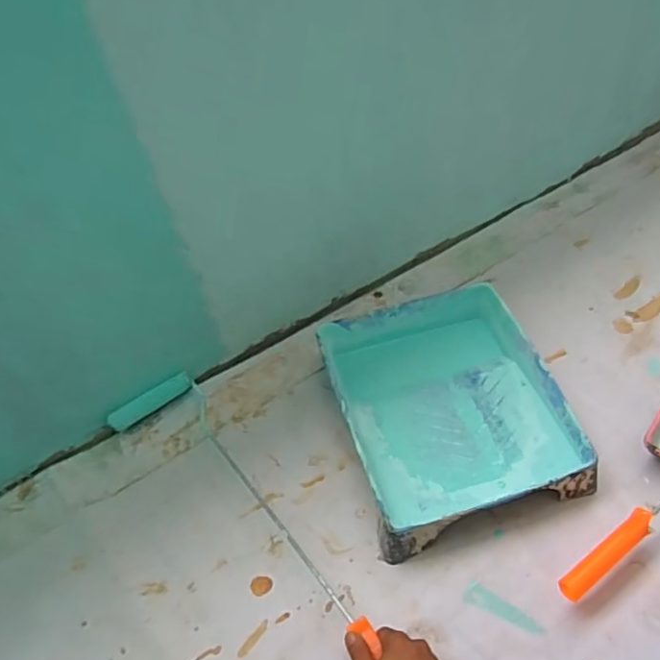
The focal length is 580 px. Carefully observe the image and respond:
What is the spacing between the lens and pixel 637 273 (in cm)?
91.4

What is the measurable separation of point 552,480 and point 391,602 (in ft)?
0.763

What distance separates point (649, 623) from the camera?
1.792ft

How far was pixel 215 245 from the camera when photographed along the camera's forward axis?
2.549 ft

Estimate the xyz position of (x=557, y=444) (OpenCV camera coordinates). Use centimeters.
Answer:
(28.8, 14.3, 68.3)

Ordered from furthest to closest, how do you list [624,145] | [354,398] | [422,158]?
[624,145]
[422,158]
[354,398]

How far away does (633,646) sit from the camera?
531mm

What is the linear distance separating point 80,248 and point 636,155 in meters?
0.993

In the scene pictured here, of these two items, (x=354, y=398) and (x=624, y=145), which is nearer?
(x=354, y=398)

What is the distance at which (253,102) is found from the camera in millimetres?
737

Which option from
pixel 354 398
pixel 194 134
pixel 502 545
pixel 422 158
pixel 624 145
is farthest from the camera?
pixel 624 145

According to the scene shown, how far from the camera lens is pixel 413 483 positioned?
0.682 m

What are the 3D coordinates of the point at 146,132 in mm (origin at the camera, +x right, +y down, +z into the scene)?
(-168, -187, 666)

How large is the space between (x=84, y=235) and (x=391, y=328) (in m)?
0.384

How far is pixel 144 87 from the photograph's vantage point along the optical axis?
0.651 meters

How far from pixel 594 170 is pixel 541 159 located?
0.497 ft

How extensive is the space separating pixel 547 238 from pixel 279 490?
630 millimetres

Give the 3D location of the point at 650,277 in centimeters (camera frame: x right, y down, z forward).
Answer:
(53.1, -9.0, 90.1)

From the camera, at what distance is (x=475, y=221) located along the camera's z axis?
1.014m

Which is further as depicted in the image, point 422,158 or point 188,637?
point 422,158

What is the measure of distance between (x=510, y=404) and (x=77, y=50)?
0.572 meters

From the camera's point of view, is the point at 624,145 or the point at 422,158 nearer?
the point at 422,158

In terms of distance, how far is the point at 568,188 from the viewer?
107.2 centimetres
